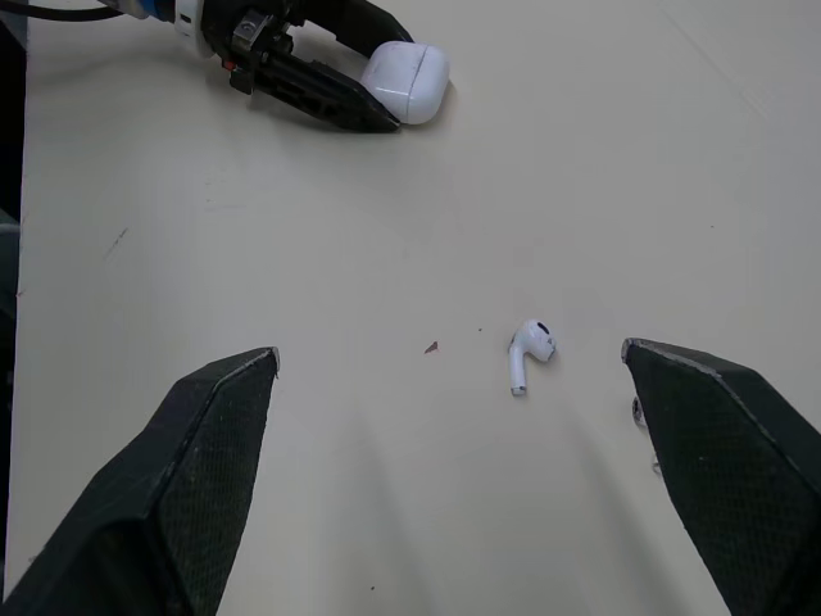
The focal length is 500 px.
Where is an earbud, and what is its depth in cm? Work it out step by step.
Position in the image: (530, 336)
Endpoints: (509, 377), (546, 327)
Size in the image = √((546 − 509)² + (377 − 327)²) = 62 px
Actual size ≈ 2.5 cm
Depth = focal length × actual size / size in the image = 500 × 2.5 / 62 = 20.2 cm
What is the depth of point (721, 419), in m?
0.072
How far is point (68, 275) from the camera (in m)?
0.224
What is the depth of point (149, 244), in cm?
23.3
